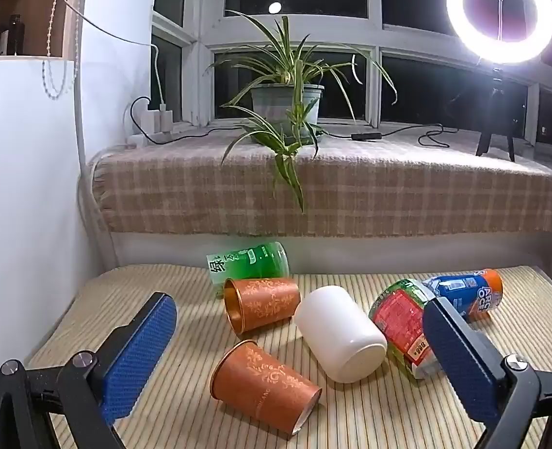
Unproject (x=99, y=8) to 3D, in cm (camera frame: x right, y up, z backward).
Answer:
(-35.8, 41.6, -39.4)

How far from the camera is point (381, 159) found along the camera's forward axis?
0.437 m

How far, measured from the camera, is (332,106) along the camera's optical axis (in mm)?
1137

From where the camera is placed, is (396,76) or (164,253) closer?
(164,253)

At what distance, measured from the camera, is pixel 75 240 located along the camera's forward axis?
18.00 inches

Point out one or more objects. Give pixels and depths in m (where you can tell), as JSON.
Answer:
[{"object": "white cup", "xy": [342, 333], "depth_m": 0.273}, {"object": "red-green cup", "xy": [402, 328], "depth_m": 0.279}, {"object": "green cup", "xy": [250, 263], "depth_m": 0.428}, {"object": "plant", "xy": [288, 100]}, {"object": "checked cloth", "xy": [325, 192], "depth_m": 0.459}, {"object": "ring light", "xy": [500, 10]}]

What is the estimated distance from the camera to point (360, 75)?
1073mm

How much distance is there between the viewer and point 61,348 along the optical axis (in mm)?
302

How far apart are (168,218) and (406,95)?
107.7cm

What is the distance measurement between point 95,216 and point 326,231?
16.86 inches

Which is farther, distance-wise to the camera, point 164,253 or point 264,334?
point 164,253

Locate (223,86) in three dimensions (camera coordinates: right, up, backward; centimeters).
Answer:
(-22.2, 56.4, -113.1)

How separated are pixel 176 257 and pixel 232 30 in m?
0.946

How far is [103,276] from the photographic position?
1.581 ft

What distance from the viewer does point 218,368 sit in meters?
0.240

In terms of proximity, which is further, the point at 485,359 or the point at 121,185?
the point at 121,185

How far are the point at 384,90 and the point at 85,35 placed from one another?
1082 mm

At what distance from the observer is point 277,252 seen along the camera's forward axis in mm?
441
